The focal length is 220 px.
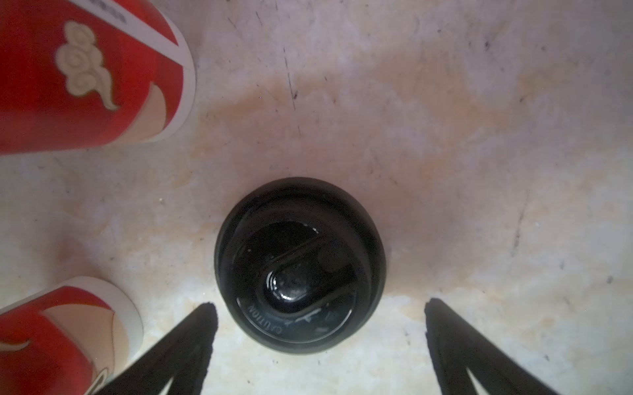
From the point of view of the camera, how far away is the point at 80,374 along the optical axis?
10.4cm

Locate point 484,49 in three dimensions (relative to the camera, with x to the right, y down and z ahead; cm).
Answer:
(7.5, -6.1, 10.0)

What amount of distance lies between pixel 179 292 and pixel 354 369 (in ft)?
0.374

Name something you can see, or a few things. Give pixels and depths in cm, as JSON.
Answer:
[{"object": "loose black plastic lid", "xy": [300, 265], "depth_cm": 10.6}]

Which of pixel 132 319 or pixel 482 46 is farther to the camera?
pixel 132 319

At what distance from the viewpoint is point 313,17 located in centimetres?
10.1

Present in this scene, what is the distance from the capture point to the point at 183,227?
0.405ft

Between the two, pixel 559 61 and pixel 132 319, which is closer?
pixel 559 61

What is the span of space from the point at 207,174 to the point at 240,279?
5.4 cm

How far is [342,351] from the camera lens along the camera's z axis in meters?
0.133

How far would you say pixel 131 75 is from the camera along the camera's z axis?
0.073 meters

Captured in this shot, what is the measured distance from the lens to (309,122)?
0.358ft

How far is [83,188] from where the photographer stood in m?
0.122

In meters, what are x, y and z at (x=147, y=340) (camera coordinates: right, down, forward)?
(-0.109, 0.087, 0.140)

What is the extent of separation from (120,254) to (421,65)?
18.7 centimetres

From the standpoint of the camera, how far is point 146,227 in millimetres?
125

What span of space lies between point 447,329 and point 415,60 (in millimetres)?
108
